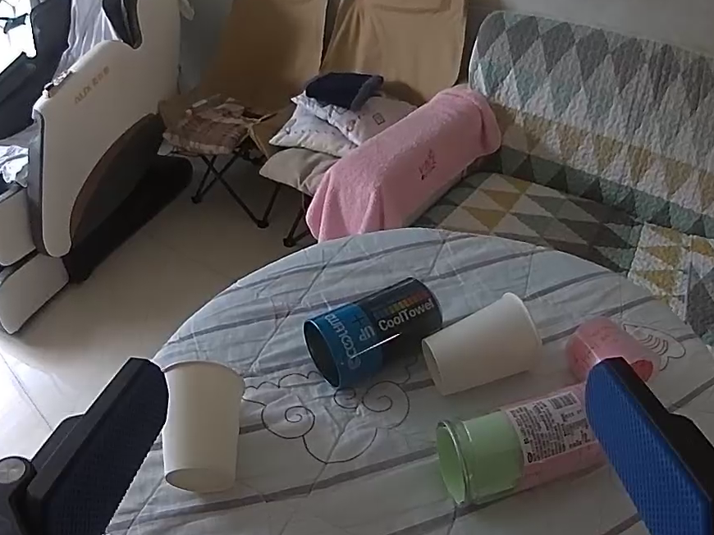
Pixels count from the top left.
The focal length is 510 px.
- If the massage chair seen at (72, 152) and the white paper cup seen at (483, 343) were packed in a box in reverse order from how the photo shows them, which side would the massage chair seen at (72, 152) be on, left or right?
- Right.
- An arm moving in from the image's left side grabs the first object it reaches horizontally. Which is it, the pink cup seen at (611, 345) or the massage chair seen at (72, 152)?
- The massage chair.
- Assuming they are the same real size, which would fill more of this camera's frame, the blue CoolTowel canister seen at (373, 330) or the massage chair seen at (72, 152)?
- The blue CoolTowel canister.
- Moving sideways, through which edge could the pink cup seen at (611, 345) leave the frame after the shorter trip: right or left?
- Right.
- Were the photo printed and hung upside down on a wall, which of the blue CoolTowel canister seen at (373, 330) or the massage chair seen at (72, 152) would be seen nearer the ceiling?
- The blue CoolTowel canister.
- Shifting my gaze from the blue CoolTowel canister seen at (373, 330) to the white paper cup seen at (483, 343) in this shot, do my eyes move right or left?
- Right.
